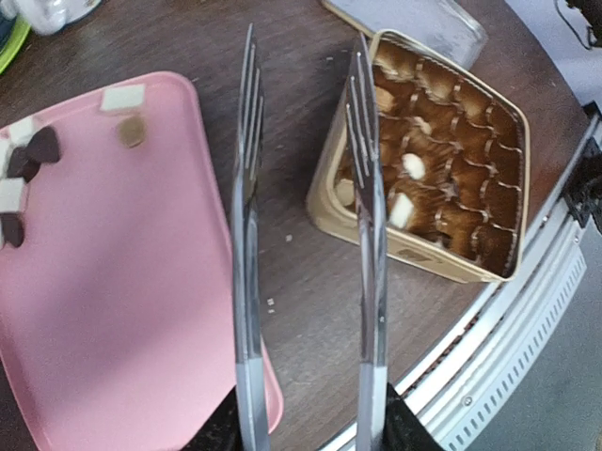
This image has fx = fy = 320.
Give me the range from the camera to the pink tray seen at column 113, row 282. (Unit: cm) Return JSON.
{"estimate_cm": 20.5}
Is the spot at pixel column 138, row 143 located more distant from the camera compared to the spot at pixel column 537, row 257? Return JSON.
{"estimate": false}
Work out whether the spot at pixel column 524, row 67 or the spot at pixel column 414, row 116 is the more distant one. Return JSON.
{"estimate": "spot at pixel column 524, row 67"}
